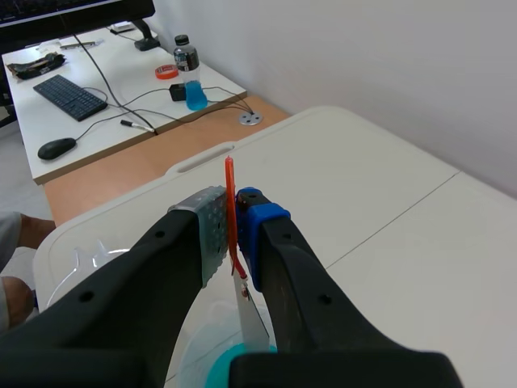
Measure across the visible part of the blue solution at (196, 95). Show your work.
Actual size ≈ 9.1 cm
Endpoints: (195, 80), (197, 110)
Apparent size = √((197 - 195)² + (110 - 80)²) = 30 px
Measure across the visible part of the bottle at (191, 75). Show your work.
Actual size ≈ 22.1 cm
Endpoints: (180, 34), (200, 109)
Apparent size = √((200 - 180)² + (109 - 34)²) = 78 px
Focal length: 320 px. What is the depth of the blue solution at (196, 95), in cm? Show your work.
Depth = focal length × actual size / apparent size = 320 × 9.1 / 30 = 97.1 cm
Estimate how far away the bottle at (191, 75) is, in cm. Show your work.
Depth = focal length × actual size / apparent size = 320 × 22.1 / 78 = 90.7 cm
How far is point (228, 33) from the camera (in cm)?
103.5
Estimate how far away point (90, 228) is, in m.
0.425
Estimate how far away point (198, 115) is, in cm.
100.2
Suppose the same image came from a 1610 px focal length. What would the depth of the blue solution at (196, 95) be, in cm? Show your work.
Depth = focal length × actual size / apparent size = 1610 × 9.1 / 30 = 488.4 cm
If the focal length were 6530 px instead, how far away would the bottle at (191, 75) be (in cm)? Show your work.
Depth = focal length × actual size / apparent size = 6530 × 22.1 / 78 = 1850.2 cm
